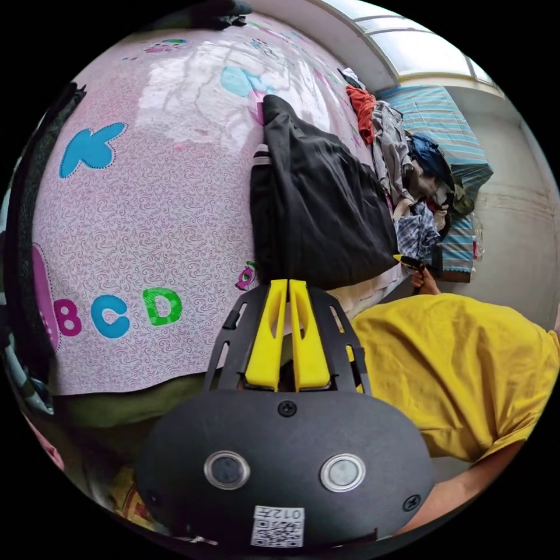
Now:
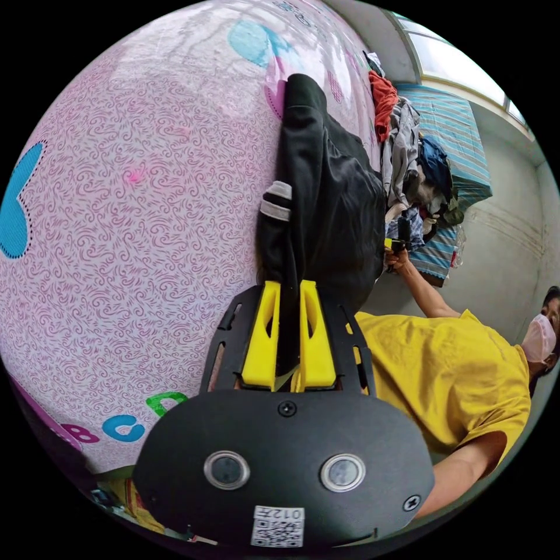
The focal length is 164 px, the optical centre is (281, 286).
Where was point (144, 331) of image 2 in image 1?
[165, 225]
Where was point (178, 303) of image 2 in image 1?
[192, 212]
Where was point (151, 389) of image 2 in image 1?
[152, 281]
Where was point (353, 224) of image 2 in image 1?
[326, 178]
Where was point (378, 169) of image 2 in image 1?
[371, 167]
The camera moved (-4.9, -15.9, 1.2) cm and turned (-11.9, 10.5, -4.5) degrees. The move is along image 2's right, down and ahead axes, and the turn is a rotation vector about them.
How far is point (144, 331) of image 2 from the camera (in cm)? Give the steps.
In image 1: (165, 225)
Lens distortion: too large to triangulate
Estimated depth: about 10.9 cm
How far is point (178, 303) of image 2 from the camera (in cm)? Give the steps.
In image 1: (192, 212)
Lens distortion: too large to triangulate
Estimated depth: about 12.9 cm
